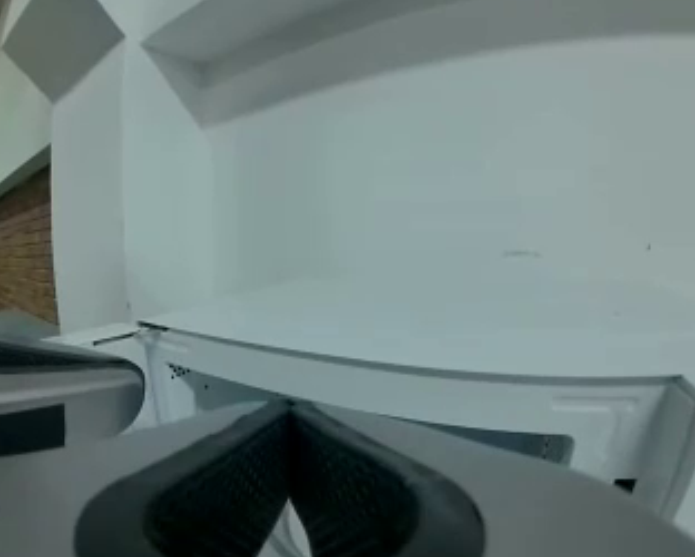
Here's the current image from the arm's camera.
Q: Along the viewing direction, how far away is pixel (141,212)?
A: roughly 51.5 centimeters
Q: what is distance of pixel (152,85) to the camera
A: roughly 50.5 centimeters
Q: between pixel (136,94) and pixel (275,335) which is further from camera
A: pixel (136,94)
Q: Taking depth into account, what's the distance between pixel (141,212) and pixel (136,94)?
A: roughly 22.3 centimeters
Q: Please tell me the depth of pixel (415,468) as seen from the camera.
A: roughly 7.4 centimeters
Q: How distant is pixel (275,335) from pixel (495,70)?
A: roughly 44.9 centimeters
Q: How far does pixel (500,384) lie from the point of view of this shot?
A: roughly 15.3 centimeters
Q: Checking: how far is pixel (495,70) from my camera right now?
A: roughly 39.9 centimeters
